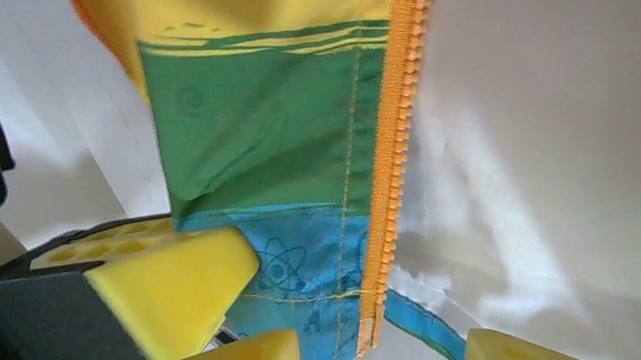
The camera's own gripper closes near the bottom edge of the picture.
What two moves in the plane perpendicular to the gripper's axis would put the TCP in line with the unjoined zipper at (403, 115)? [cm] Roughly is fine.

In the tool frame, pointing the fingers straight at the unjoined zipper at (403, 115) calls for a shift of 1 centimeter to the right and 3 centimeters up.

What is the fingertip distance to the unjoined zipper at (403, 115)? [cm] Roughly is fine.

The unjoined zipper at (403, 115) lies roughly 6 centimeters from the fingertips.

